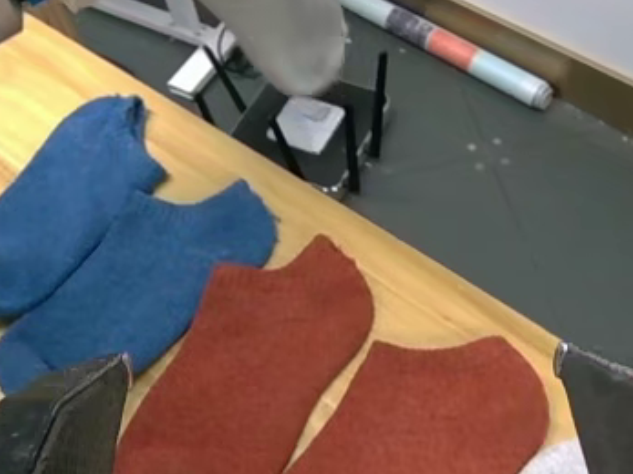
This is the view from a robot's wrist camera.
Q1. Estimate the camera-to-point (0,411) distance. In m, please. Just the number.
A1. 0.076

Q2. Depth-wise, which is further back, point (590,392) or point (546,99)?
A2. point (546,99)

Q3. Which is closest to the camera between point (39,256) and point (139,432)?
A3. point (139,432)

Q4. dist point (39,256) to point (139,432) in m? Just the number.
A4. 0.138

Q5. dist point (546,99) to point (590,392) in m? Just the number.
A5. 1.262

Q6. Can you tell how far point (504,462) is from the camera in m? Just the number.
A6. 0.343

